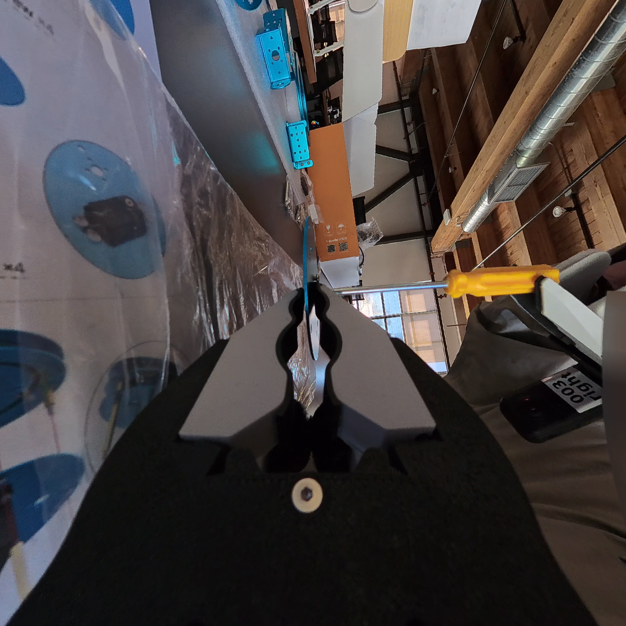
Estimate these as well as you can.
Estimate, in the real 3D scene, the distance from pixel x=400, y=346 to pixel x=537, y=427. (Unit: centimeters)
24.1 cm
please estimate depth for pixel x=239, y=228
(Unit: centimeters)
17.4 cm
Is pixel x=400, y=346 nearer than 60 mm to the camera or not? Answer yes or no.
no
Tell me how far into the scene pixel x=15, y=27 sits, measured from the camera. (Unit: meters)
0.061 m
